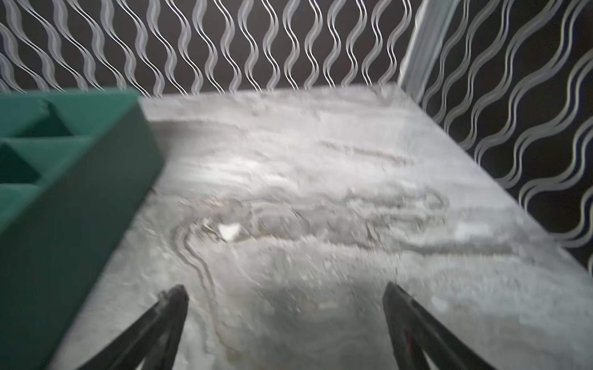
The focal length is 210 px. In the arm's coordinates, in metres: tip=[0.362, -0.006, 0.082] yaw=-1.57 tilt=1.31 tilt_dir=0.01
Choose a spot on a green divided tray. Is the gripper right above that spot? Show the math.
Green divided tray: pixel (81, 161)
Spot straight below the gripper: (287, 338)
Offset right in the picture ≈ -0.152 m
Offset up in the picture ≈ 0.089 m
Picture right, in the arm's axes = (cos(yaw), sin(yaw)) = (cos(-1.57), sin(-1.57)) = (0.001, -1.000)
Picture up, in the arm's axes = (-sin(yaw), cos(yaw)) = (1.000, 0.001)
Move = offset right · picture right + offset up · picture up = -0.152 · (0.001, -1.000) + 0.089 · (1.000, 0.001) = (0.089, 0.152) m
New position = tip + move = (0.362, -0.006) + (0.089, 0.152) = (0.451, 0.146) m
Distance to move = √(0.089² + 0.152²) = 0.176 m
Lined up (within 0.02 m)? 0.176 ≥ 0.02, so no
